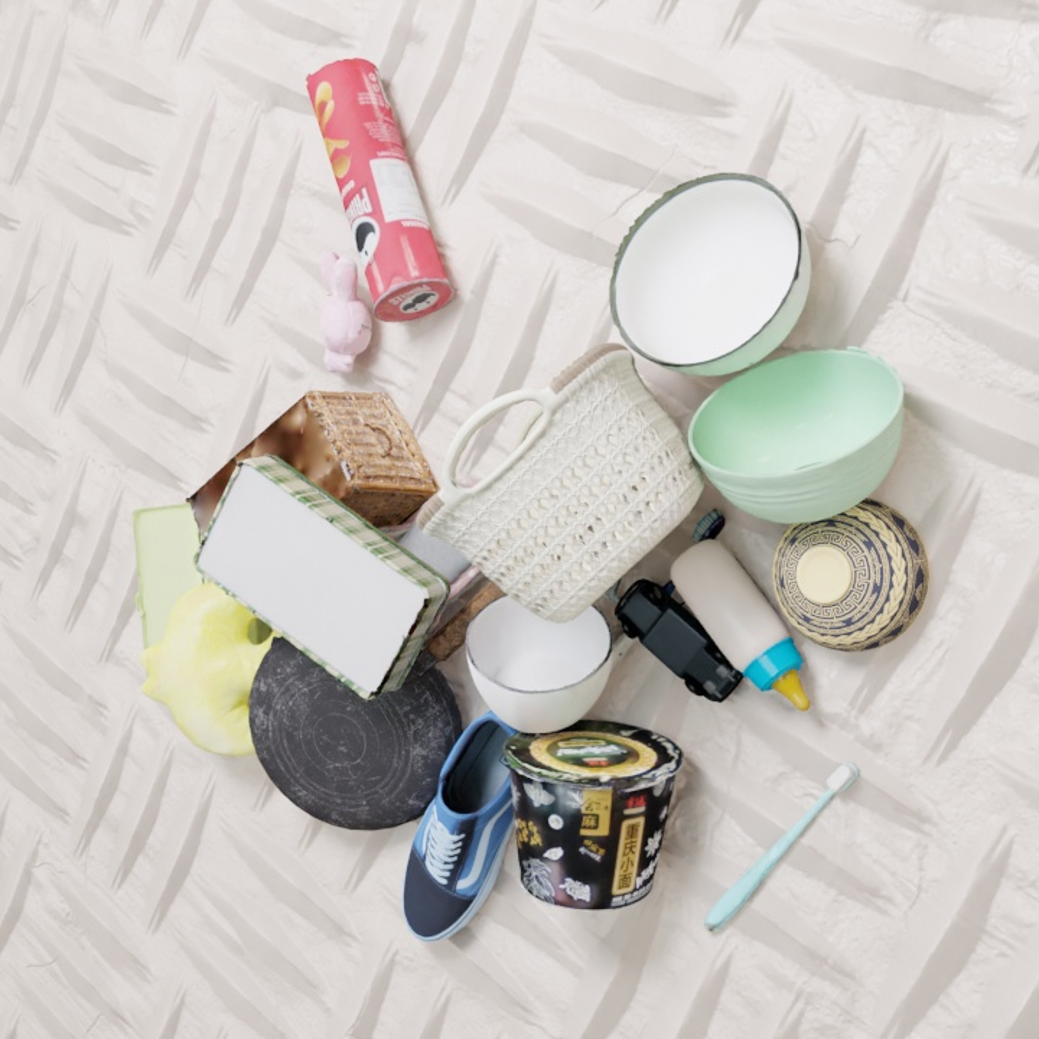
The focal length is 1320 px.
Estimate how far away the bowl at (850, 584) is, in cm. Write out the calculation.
Endpoints: (772, 575), (929, 575)
Physical size ≈ 11.2 cm
Size in pixels = 929 - 772 = 157 px
Distance = focal length · physical size / size in pixels = 1320 · 11.2 / 157 = 94.2 cm
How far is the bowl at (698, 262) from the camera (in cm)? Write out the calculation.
Endpoints: (713, 174), (712, 376)
Physical size ≈ 15.0 cm
Size in pixels = √((713 - 712)² + (376 - 174)²) = 202 px
Distance = focal length · physical size / size in pixels = 1320 · 15.0 / 202 = 98.0 cm
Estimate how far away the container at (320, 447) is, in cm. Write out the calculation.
Endpoints: (187, 499), (435, 491)
Physical size ≈ 22.1 cm
Size in pixels = √((435 - 187)² + (499 - 491)²) = 248 px
Distance = focal length · physical size / size in pixels = 1320 · 22.1 / 248 = 117.6 cm
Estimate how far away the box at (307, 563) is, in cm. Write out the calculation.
Endpoints: (219, 501), (422, 649)
Physical size ≈ 20.5 cm
Size in pixels = √((422 - 219)² + (649 - 501)²) = 251 px
Distance = focal length · physical size / size in pixels = 1320 · 20.5 / 251 = 107.8 cm
